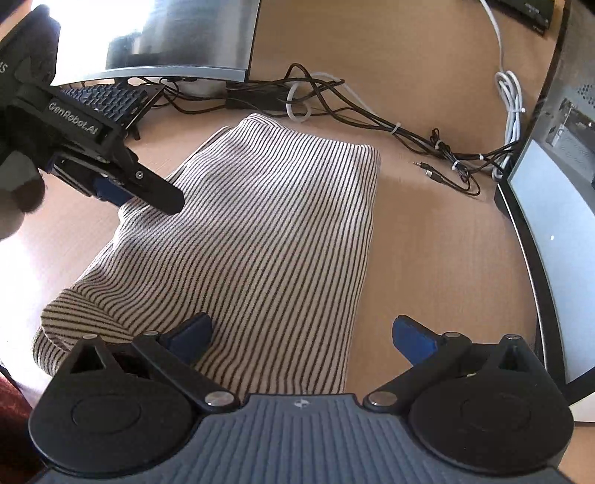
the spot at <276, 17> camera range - 0.335 metres
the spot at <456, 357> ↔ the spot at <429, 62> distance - 0.437 metres
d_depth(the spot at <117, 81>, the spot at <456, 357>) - 0.256 metres
